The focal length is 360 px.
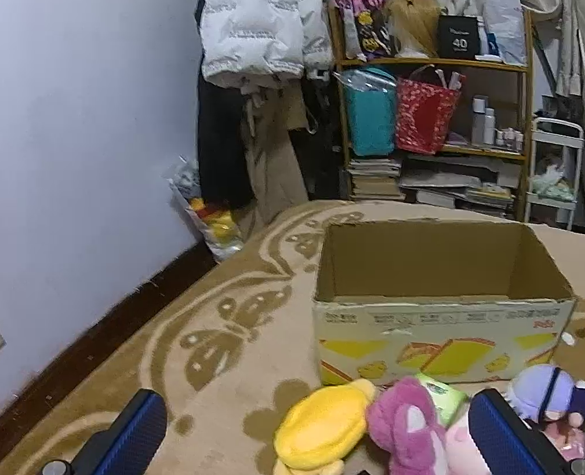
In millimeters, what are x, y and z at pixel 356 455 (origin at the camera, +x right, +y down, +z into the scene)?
(53, 184, 260)

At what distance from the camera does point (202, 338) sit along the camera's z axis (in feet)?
1.452

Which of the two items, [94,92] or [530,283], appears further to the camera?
[94,92]

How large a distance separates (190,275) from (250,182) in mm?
479

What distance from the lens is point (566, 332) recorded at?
333 mm

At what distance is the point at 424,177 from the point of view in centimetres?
128.5

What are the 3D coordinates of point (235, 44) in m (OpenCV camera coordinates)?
(-0.167, -0.550, 0.902)

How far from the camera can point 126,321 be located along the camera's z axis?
3.959ft

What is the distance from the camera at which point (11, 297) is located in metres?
0.825

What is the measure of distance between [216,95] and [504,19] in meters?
1.026

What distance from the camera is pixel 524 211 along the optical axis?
1111 mm

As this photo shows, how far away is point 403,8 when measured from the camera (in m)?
1.042

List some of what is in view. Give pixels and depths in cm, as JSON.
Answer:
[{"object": "magenta bear plush", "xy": [410, 456], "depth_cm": 18.7}, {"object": "yellow plush", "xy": [320, 427], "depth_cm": 23.9}, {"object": "open cardboard box", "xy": [439, 328], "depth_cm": 27.6}]

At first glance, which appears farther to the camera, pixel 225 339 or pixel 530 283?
pixel 225 339

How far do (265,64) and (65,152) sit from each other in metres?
0.667

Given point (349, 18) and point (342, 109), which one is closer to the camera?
point (349, 18)

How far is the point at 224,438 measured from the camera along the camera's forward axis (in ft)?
0.951

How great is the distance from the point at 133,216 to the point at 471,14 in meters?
1.431
